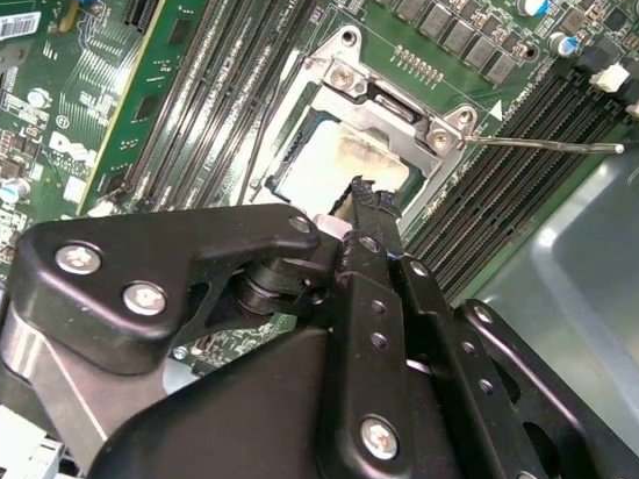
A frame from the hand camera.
So how far is the surface at [502, 231] from the surface at [331, 374]?
=> The distance is about 6.3 in.
The surface at [331, 374] closer than 1.6 in to the lens?
=> No
Depth to the surface at [298, 98], please.
=> Its depth is about 7.1 in.
